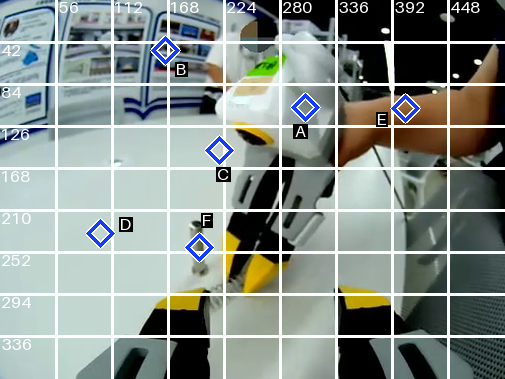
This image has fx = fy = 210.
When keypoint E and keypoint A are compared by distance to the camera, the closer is keypoint A.
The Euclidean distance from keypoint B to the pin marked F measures 241.1 centimeters.
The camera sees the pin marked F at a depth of 18.1 centimeters.
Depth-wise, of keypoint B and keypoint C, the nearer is keypoint C.
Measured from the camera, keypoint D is 22.1 centimeters away.
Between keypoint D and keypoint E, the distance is 37.8 centimeters.
